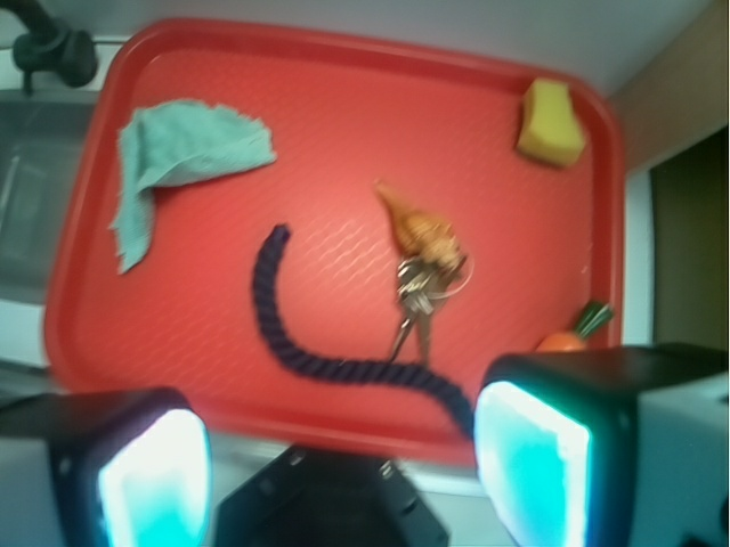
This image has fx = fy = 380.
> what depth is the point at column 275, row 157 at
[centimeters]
27.7 cm
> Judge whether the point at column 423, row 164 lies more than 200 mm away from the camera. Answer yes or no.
Yes
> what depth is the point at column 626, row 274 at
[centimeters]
29.0 cm
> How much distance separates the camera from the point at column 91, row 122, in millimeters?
266 mm
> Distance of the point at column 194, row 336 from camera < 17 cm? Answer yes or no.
No
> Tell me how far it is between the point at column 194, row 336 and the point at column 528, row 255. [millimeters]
251 mm
